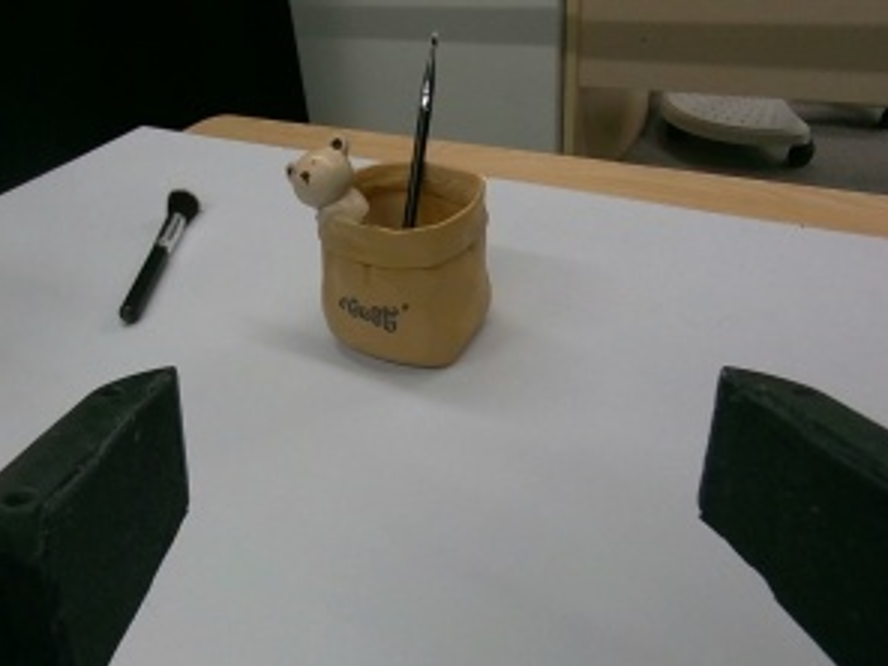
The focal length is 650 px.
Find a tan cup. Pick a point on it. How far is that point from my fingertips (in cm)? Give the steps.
Where the fingertips would meet: at (436, 397), depth ≈ 11.2 cm
Tan cup: at (406, 295), depth ≈ 28.8 cm
Forward = object depth − fingertip depth = 28.8 − 11.2 = 17.6 cm
Right of the fingertips ≈ 0.1 cm
Down from the fingertips ≈ -3.5 cm
Total distance = √(forward² + right² + down²) = √(17.6² + 0.1² + (-3.5)²) = 17.9 cm
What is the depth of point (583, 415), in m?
0.279
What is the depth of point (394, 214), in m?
0.335
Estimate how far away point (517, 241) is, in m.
0.398
